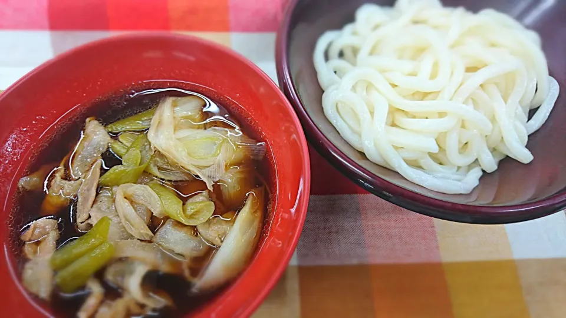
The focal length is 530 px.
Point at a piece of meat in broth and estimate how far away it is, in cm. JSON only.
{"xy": [40, 257], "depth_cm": 24.1}
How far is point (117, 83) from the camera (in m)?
0.283
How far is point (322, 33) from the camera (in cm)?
33.1
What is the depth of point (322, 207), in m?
0.290
